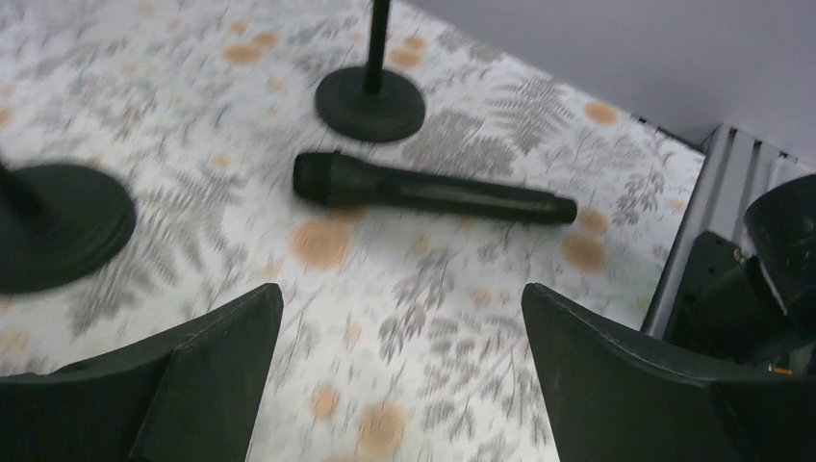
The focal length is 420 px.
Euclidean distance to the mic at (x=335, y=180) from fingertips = 17.4 cm
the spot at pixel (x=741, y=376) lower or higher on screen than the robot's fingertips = Lower
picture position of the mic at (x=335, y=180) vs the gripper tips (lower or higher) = Higher
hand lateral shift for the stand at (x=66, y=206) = Left: 23.7 cm
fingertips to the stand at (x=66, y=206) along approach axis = 11.6 cm
